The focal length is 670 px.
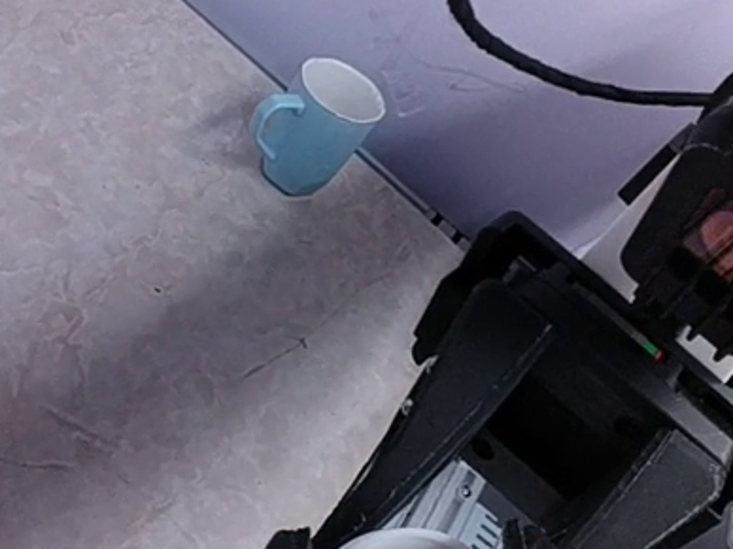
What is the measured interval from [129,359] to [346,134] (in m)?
0.255

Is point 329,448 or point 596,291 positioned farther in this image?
point 329,448

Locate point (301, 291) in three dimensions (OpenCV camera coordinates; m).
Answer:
(-0.054, 0.014, 0.555)

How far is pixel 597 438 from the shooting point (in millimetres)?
156

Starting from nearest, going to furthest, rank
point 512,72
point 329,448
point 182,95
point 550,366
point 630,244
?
point 630,244, point 550,366, point 329,448, point 182,95, point 512,72

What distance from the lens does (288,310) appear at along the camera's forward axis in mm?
535

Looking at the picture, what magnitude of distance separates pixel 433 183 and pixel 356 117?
0.225 meters

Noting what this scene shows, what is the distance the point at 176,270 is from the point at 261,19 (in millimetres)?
418

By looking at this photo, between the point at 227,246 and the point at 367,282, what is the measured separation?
0.132 meters

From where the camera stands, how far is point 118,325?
1.466 feet

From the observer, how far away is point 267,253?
0.559 meters

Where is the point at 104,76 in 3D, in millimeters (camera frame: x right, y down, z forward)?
(-249, -183, 579)

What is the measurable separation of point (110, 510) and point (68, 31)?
1.516 feet

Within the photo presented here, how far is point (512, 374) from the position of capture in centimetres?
14.4

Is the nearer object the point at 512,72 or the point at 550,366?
the point at 550,366

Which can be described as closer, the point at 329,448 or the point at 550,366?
the point at 550,366

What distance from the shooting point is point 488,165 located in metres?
0.736

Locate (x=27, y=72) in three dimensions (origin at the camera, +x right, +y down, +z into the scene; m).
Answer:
(-0.308, -0.176, 0.530)

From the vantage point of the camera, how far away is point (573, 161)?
688mm

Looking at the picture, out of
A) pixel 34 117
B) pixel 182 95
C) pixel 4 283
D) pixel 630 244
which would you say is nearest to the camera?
pixel 630 244

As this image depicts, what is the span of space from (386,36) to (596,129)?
254 mm

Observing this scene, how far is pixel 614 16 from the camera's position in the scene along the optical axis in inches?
23.17

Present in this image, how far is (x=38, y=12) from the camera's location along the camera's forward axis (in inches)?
22.85
